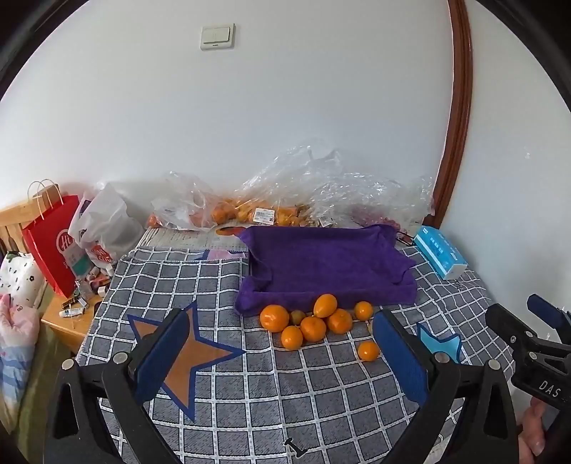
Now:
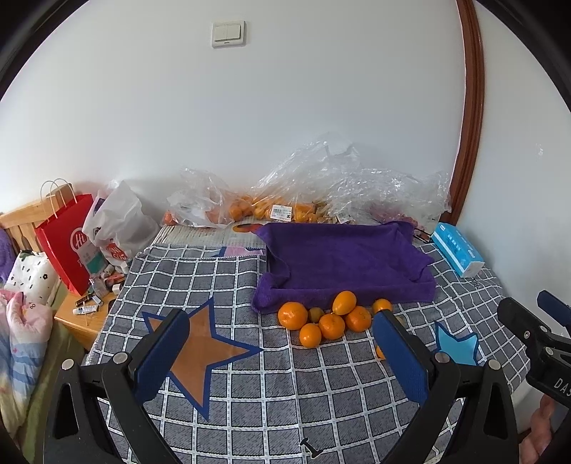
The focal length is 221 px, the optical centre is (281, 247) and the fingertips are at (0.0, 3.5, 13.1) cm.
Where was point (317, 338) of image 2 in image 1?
[298, 340]
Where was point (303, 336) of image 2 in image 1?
[284, 338]
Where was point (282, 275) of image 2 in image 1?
[264, 278]
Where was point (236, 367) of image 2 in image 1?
[219, 368]
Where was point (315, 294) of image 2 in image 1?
[297, 297]
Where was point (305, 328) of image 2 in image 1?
[287, 331]
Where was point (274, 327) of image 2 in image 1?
[256, 330]
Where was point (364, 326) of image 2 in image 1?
[345, 328]
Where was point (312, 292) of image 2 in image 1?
[293, 295]
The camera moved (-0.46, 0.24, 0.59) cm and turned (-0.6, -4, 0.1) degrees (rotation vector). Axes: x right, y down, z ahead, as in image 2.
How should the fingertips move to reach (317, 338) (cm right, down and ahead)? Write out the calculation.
Same point in image 1: (298, 340)
Lens distortion: small
With the camera's turn undone = (298, 340) rotated by (0.6, 4, -0.1) degrees = (314, 338)
Shift in x = 314 - 317 = -3 px, too small to triangulate
Depth by eye: about 28.1 cm
Right of the camera: about 4.9 cm
Down from the camera: about 12.5 cm
From the fingertips = (right, down, depth) - fingertips = (4.9, 12.5, 28.1) - (0.0, 3.5, 13.1) = (4.9, 9.0, 15.0) cm
Between the fingers? no
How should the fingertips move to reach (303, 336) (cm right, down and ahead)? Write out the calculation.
Same point in image 1: (284, 338)
Lens distortion: small
With the camera's turn undone = (284, 338) rotated by (0.6, 4, -0.1) degrees = (300, 336)
Shift in x = 300 - 303 = -3 px, too small to triangulate
Depth by eye: about 28.5 cm
Right of the camera: about 2.9 cm
Down from the camera: about 12.3 cm
From the fingertips = (right, down, depth) - fingertips = (2.9, 12.3, 28.5) - (0.0, 3.5, 13.1) = (2.9, 8.8, 15.4) cm
Between the fingers? no
